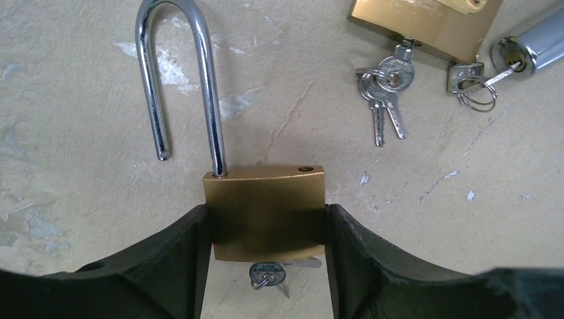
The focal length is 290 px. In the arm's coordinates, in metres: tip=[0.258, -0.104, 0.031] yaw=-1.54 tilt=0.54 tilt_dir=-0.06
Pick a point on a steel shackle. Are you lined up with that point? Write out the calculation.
Steel shackle: at (149, 80)
Where the gripper would land: (271, 210)
Offset right in the picture ≈ -0.061 m
Offset up in the picture ≈ 0.065 m
Picture right, in the arm's axes = (cos(yaw), sin(yaw)) = (cos(-1.54), sin(-1.54)) = (0.031, -1.000)
Picture up, in the arm's axes = (-sin(yaw), cos(yaw)) = (1.000, 0.031)
Move = offset right * picture right + offset up * picture up = -0.061 * (0.031, -1.000) + 0.065 * (1.000, 0.031) = (0.063, 0.063) m
New position = tip + move = (0.258, -0.104) + (0.063, 0.063) = (0.321, -0.041) m
Length of the move = sqrt(0.063^2 + 0.063^2) = 0.089 m
Lined up (within 0.02 m)? 0.089 >= 0.02, so no
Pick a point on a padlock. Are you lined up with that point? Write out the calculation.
Padlock: at (265, 199)
Where the gripper would land: (271, 210)
Offset right in the picture ≈ -0.003 m
Offset up in the picture ≈ 0.009 m
Picture right, in the arm's axes = (cos(yaw), sin(yaw)) = (cos(-1.54), sin(-1.54)) = (0.031, -1.000)
Picture up, in the arm's axes = (-sin(yaw), cos(yaw)) = (1.000, 0.031)
Move = offset right * picture right + offset up * picture up = -0.003 * (0.031, -1.000) + 0.009 * (1.000, 0.031) = (0.009, 0.003) m
New position = tip + move = (0.258, -0.104) + (0.009, 0.003) = (0.267, -0.101) m
Length of the move = sqrt(0.009^2 + 0.003^2) = 0.009 m
Lined up (within 0.02 m)? 0.009 < 0.02, so yes
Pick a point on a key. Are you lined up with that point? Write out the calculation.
Key: at (396, 66)
Where the gripper would land: (271, 210)
Offset right in the picture ≈ 0.063 m
Offset up in the picture ≈ 0.073 m
Picture right, in the arm's axes = (cos(yaw), sin(yaw)) = (cos(-1.54), sin(-1.54)) = (0.031, -1.000)
Picture up, in the arm's axes = (-sin(yaw), cos(yaw)) = (1.000, 0.031)
Move = offset right * picture right + offset up * picture up = 0.063 * (0.031, -1.000) + 0.073 * (1.000, 0.031) = (0.075, -0.061) m
New position = tip + move = (0.258, -0.104) + (0.075, -0.061) = (0.333, -0.165) m
Length of the move = sqrt(0.075^2 + (-0.061)^2) = 0.097 m
Lined up (within 0.02 m)? 0.097 >= 0.02, so no
